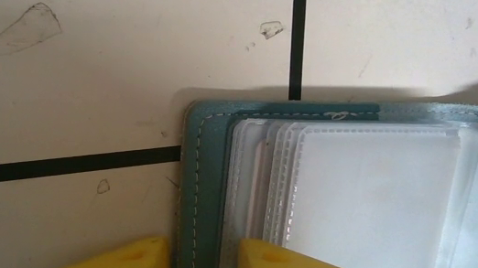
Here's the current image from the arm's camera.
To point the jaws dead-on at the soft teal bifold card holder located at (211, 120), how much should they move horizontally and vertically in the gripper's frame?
You'd move 0.002 meters right and 0.034 meters up.
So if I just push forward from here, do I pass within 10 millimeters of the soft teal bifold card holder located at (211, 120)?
No.
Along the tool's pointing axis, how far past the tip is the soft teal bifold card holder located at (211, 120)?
0.010 meters more.
